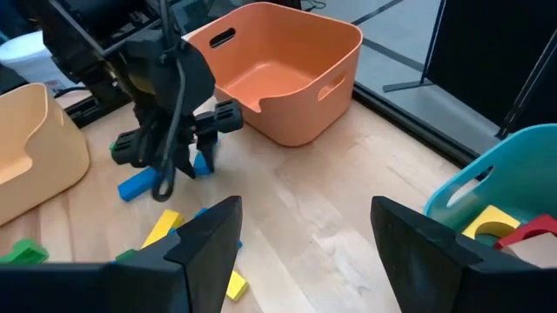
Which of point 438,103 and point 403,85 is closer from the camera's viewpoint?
point 438,103

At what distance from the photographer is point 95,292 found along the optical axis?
3.6 centimetres

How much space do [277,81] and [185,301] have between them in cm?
52.6

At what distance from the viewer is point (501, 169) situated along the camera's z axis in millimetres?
259

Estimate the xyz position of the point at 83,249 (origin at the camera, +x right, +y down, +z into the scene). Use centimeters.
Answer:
(-28.3, 13.2, 40.1)

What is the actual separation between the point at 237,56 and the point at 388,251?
52.5 cm

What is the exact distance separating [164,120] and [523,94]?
4.705 ft

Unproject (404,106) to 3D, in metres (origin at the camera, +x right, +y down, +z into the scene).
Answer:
(0.689, -0.285, 1.570)

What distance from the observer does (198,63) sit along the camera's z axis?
0.910ft

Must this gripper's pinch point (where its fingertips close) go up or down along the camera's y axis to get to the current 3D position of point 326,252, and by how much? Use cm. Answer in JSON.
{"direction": "down", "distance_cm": 9.3}

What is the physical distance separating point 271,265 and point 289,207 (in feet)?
0.259

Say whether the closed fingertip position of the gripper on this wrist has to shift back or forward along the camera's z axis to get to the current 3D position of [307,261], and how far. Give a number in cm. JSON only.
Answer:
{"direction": "forward", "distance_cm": 21.8}

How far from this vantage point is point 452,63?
1.439 metres

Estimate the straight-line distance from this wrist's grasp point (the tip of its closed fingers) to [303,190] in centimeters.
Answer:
28.1

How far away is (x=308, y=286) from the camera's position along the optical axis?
0.310m

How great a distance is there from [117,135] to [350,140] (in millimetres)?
448

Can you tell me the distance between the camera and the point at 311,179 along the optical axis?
39.7cm

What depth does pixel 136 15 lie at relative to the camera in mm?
286

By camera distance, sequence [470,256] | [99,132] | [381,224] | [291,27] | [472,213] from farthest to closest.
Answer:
1. [99,132]
2. [291,27]
3. [472,213]
4. [381,224]
5. [470,256]

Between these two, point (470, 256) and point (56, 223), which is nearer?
point (470, 256)

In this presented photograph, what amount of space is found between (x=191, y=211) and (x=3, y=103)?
0.418 m

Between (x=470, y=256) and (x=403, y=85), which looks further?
(x=403, y=85)

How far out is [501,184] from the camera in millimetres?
276

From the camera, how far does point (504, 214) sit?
28.1cm

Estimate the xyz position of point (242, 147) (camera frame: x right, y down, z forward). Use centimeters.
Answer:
(-6.3, -1.7, 46.4)

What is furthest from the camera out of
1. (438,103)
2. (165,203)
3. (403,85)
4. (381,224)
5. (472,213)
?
(403,85)

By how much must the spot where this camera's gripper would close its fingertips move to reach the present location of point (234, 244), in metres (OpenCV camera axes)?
(-0.026, 0.011, -0.015)
